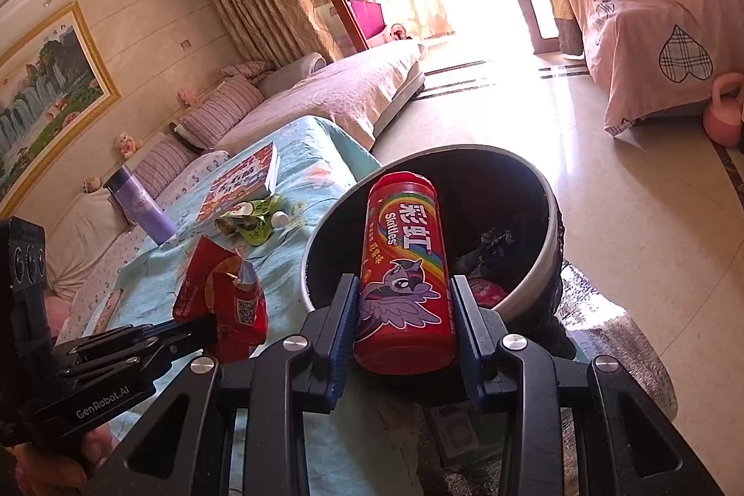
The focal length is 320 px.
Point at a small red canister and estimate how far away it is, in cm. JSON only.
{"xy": [404, 334], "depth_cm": 9.0}
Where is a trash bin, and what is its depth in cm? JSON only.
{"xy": [484, 185], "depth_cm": 29.6}
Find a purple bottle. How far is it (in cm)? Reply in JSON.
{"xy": [140, 208], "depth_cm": 49.4}
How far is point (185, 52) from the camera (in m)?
2.167
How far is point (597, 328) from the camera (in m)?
0.352
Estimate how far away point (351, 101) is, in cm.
140.8
